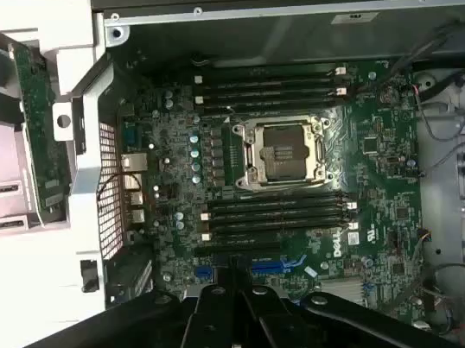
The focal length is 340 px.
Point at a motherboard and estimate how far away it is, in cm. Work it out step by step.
Position in the image: (277, 170)
Opposite edges: (127, 196), (418, 183)
Size in pixels = √((418 - 127)² + (196 - 183)²) = 291 px
Real size ≈ 30.4 cm
Distance from the camera = focal length × real size / size in pixels = 340 × 30.4 / 291 = 35.5 cm
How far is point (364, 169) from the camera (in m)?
0.357
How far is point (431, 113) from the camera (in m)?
0.367
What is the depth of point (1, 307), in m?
0.367
